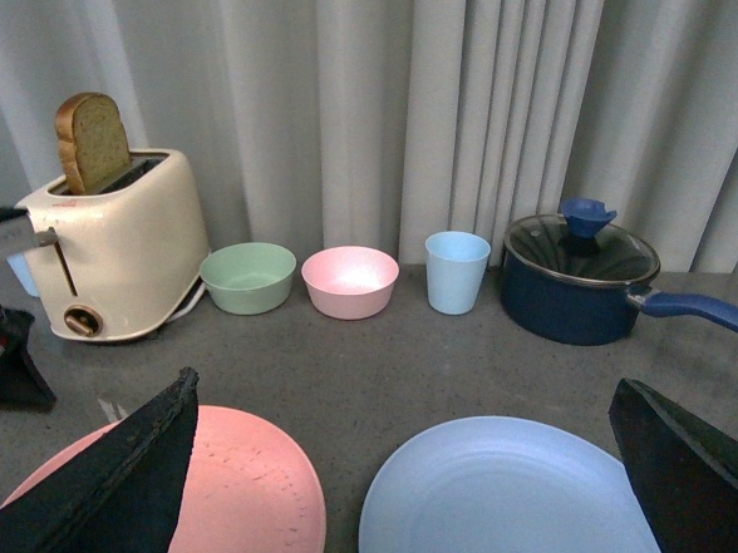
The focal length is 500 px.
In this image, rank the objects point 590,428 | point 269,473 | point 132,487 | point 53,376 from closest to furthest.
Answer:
point 132,487
point 269,473
point 590,428
point 53,376

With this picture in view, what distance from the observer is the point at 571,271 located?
0.532 metres

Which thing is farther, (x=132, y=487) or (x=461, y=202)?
(x=461, y=202)

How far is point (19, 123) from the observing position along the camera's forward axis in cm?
61.1

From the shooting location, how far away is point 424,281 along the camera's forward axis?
67.2 cm

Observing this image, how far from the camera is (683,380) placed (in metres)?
0.514

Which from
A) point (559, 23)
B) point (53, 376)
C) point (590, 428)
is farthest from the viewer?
point (559, 23)

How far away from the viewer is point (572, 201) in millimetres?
581

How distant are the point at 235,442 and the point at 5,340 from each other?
211 mm

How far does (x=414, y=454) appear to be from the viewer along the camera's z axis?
1.312 ft

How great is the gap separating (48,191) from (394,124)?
0.401 m

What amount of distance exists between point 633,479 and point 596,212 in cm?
51.8

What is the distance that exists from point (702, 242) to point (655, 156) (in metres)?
0.155

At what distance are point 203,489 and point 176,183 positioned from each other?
1.165ft

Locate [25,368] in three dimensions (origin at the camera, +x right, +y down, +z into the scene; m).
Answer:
(-0.303, 0.081, 0.431)

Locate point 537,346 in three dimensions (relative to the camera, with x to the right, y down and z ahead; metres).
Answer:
(0.188, 0.078, 0.558)

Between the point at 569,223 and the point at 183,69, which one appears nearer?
the point at 569,223

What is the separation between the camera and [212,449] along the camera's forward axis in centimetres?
40.7

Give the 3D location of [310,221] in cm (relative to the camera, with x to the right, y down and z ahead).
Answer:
(-8.4, -7.9, 71.7)

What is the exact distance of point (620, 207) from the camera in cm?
66.6

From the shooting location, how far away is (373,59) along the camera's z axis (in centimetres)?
57.3

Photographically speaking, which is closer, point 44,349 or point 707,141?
point 44,349

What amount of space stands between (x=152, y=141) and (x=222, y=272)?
0.187m
